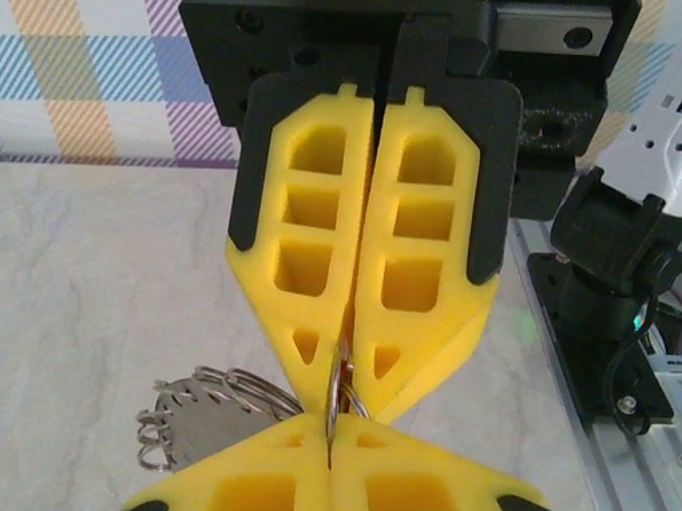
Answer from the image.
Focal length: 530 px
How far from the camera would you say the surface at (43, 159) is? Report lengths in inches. 30.4 in
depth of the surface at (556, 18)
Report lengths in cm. 11.3 cm
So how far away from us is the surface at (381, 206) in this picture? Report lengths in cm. 9.8 cm
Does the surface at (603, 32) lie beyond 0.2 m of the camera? No
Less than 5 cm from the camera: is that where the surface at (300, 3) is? No
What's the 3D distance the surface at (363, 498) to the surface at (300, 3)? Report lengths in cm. 9.6 cm
